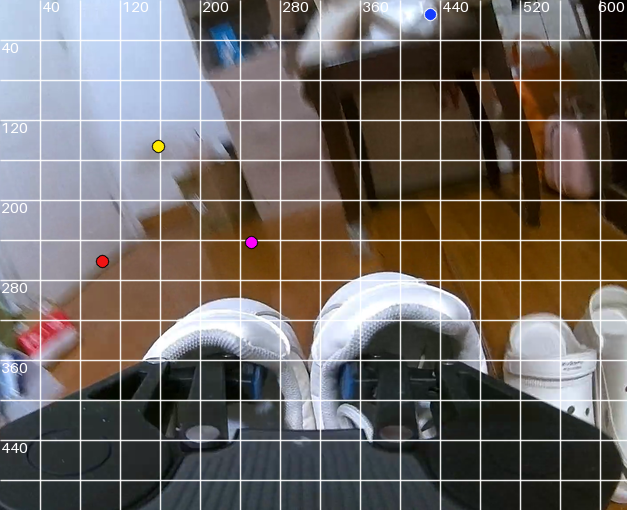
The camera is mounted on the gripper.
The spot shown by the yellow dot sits 1407 millimeters from the camera.
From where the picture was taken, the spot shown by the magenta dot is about 1025 millimeters away.
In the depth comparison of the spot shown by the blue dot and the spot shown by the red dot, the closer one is the spot shown by the blue dot.
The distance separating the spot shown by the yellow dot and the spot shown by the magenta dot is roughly 831 millimeters.
